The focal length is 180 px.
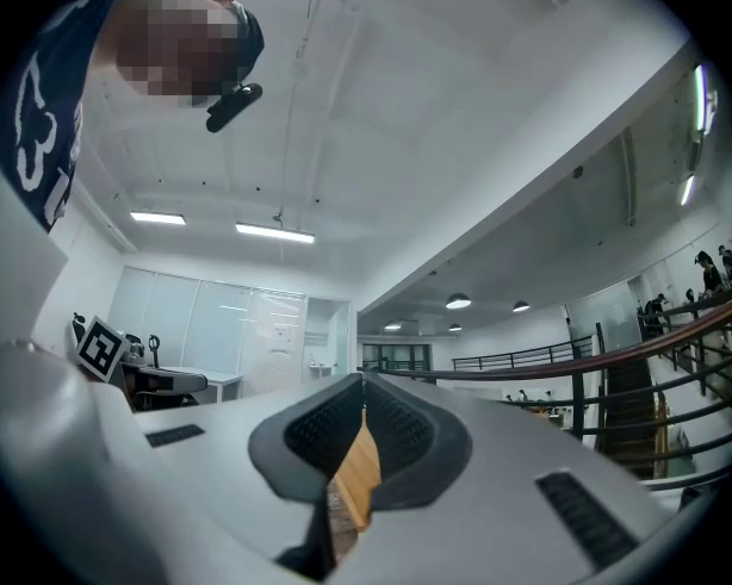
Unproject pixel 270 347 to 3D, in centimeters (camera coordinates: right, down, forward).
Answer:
(-174.1, 100.9, 299.9)

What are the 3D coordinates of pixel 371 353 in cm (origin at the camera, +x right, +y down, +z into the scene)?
(20.2, 227.2, 656.9)

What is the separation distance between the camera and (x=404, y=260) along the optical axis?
93.96 inches

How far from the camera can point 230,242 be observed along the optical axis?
10.725ft

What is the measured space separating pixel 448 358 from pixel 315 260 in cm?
657.5

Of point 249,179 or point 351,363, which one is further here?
point 351,363

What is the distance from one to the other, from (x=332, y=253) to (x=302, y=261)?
0.717 meters

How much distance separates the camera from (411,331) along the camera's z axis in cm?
631.7

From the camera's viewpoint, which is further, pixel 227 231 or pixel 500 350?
pixel 500 350

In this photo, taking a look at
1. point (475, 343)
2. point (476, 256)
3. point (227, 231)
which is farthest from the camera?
point (475, 343)

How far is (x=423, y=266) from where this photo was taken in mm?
2005

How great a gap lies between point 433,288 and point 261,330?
4795 millimetres

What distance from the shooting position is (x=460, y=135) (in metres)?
1.464

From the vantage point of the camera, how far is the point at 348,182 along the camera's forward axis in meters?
2.671

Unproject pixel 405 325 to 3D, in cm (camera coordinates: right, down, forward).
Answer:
(139.2, 116.9, 618.1)

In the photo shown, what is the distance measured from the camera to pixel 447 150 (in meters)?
1.690

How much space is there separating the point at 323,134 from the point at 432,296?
545.6cm

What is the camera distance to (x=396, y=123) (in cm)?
181.4

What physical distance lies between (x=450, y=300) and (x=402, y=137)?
117.72 inches

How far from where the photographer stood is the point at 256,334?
2.984 metres

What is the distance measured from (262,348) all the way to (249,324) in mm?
508

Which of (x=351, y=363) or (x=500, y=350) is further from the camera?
(x=500, y=350)

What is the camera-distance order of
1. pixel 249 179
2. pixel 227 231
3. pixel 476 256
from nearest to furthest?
pixel 249 179
pixel 227 231
pixel 476 256
